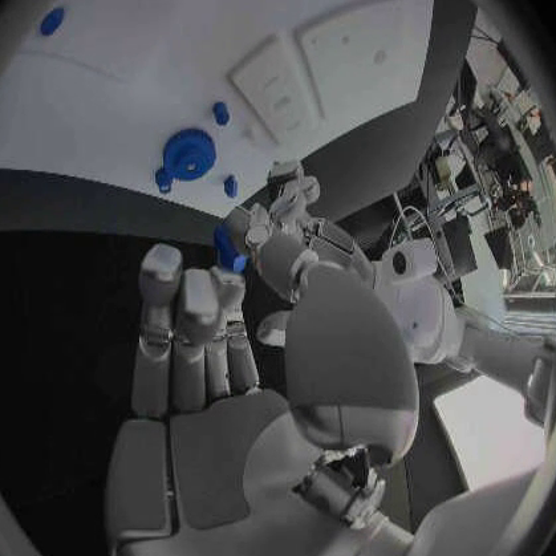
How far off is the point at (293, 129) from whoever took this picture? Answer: 19.8 cm from the camera.
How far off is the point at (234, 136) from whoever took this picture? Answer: 18.1 cm from the camera.
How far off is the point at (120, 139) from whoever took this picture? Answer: 11.0 cm from the camera.
